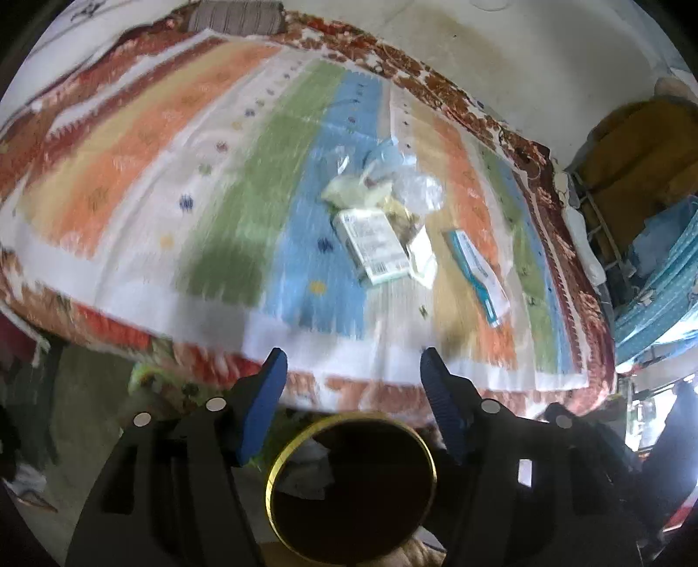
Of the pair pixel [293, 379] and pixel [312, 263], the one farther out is pixel [312, 263].
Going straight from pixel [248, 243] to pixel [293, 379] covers 15.8 cm.
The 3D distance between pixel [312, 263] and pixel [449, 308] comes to 21.1 cm.
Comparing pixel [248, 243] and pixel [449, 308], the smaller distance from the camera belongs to pixel [248, 243].
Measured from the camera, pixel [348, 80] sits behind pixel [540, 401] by 16.3 cm.
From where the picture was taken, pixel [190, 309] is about 23.2 cm away.
